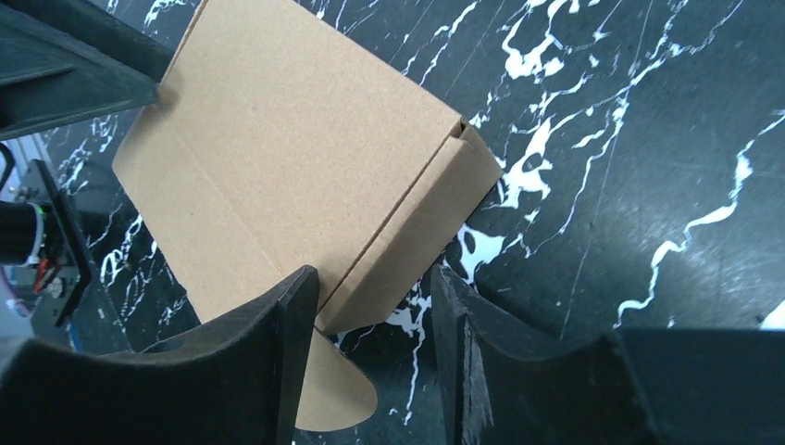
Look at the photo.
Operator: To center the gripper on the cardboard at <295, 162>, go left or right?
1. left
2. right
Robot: 1
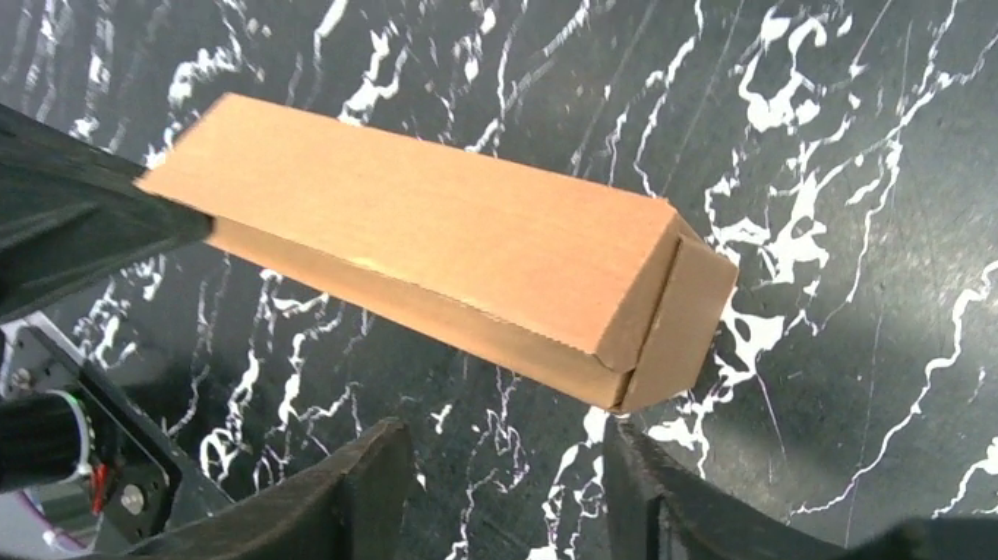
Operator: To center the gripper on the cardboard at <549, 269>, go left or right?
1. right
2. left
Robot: 1
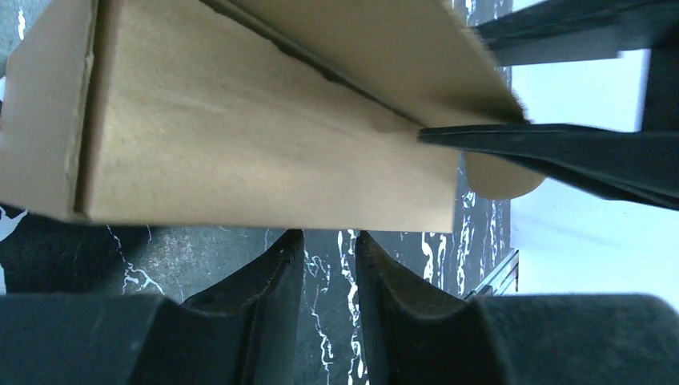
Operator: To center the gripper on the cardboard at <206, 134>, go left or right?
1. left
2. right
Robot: 1
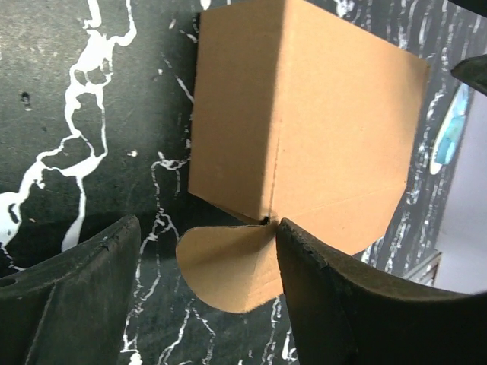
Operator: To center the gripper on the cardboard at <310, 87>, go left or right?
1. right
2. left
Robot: 1
